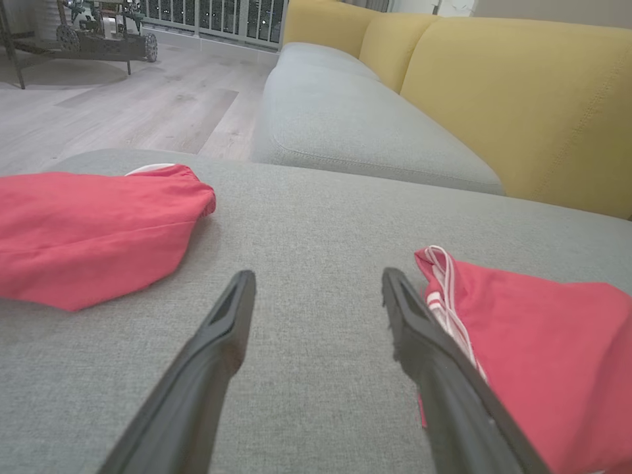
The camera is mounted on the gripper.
Q: Please verify whether the lens is less than 100 cm from the yellow backrest at pixel (553, 100). Yes or no?
A: yes
Q: Estimate the distance between the camera and the garment at pixel (553, 355). Measure in cm. Just the number.
A: 19.7
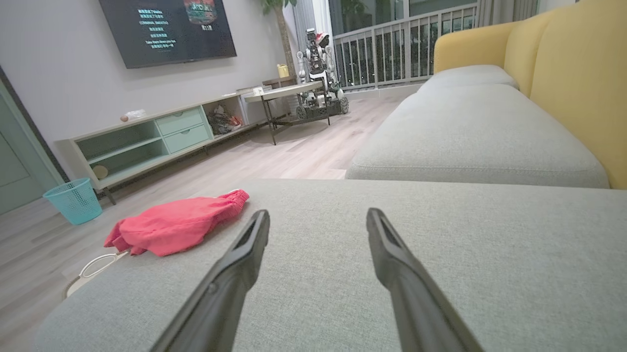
Q: Please verify whether the lens is less than 70 cm from the garment at pixel (176, 225). Yes or no?
A: yes
Q: Estimate the distance between the camera and the spot at (344, 112). Measure in cm. Just the number.
A: 306.3
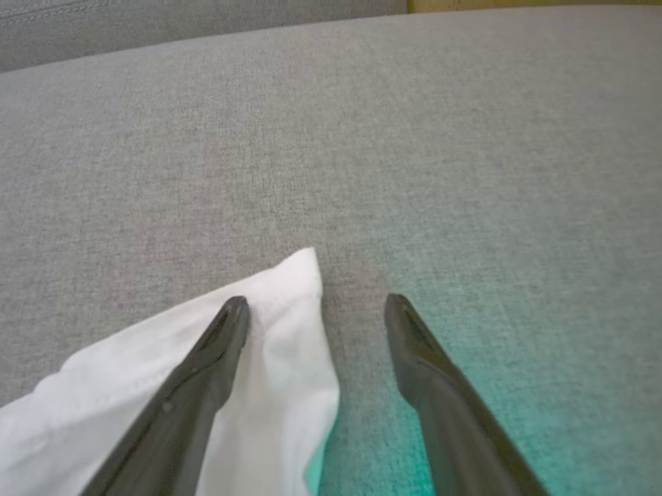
Q: Please verify whether the lens is less than 6 cm from the spot at (656, 333). Yes or no?
A: no
Q: Estimate the distance between the camera and the spot at (518, 26). Measure in cm. Just the number.
A: 17.0
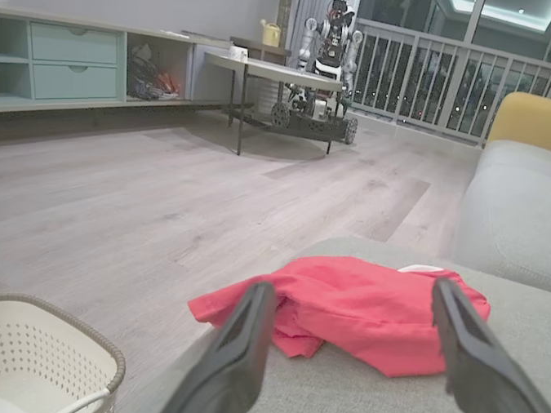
Q: Please verify whether the lens is less than 20 cm from the garment at pixel (353, 317). Yes or no?
A: no
Q: Estimate the distance between the camera and the spot at (283, 114). Measure in cm. Just the number.
A: 310.1
